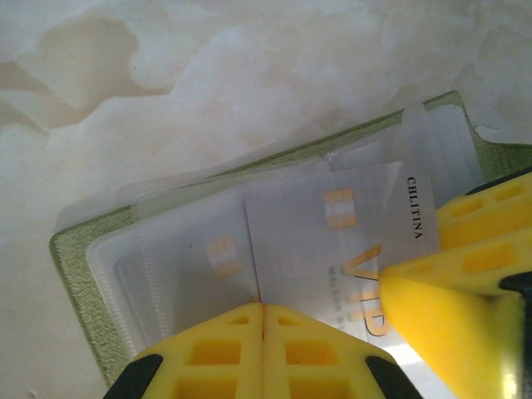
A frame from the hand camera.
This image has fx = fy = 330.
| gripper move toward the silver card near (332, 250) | Right 0.020 m; up 0.017 m; forward 0.011 m. |
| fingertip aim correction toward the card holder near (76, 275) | Left 0.049 m; up 0.017 m. |
